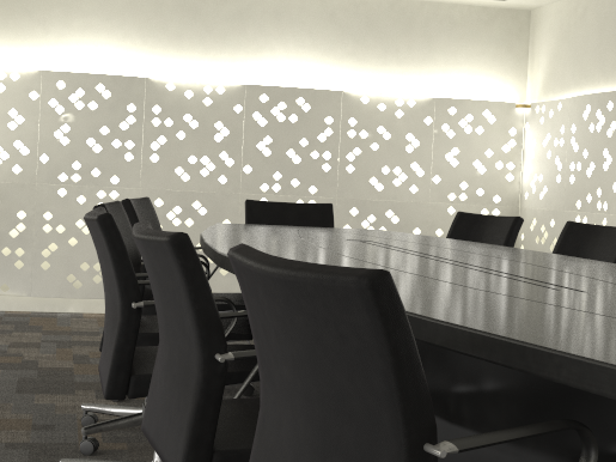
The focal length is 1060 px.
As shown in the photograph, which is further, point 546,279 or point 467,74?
point 467,74

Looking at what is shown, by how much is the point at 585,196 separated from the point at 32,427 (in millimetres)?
3571

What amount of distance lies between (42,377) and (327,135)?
270cm

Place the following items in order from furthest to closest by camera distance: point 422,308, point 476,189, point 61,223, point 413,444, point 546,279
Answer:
point 476,189, point 61,223, point 546,279, point 422,308, point 413,444

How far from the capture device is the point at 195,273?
6.06 feet

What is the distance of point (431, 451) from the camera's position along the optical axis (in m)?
1.29

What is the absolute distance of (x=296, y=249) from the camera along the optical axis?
3.06 metres

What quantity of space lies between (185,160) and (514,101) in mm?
2179

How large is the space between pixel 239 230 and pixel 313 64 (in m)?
2.76

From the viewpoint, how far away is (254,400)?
228cm

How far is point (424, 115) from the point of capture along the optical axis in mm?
6560

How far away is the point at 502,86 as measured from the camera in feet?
22.4

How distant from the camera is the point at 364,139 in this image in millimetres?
6479

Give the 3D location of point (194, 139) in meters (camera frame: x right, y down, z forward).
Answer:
(-0.67, -0.54, 6.24)

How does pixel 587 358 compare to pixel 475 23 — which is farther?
pixel 475 23

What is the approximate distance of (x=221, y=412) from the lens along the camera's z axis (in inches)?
84.7

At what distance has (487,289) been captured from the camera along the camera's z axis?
7.11 feet

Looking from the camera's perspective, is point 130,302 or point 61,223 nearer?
point 130,302

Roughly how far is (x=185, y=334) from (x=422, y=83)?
500cm

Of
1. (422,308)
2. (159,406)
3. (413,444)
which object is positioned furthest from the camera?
(159,406)

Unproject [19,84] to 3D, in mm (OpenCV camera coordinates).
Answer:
(-1652, -839, 6001)

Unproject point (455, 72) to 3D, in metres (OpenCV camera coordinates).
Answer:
(0.93, -1.01, 6.73)

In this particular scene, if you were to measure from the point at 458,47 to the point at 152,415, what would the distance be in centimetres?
501
